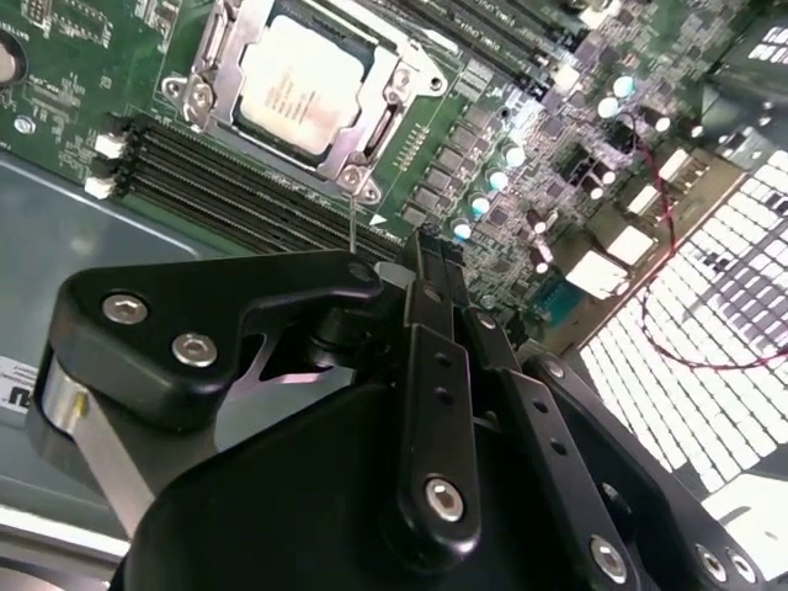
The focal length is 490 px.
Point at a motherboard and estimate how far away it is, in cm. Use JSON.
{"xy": [261, 126], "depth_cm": 20.3}
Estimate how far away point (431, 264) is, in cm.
14.2
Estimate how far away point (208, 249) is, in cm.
23.9
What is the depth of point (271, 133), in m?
0.207
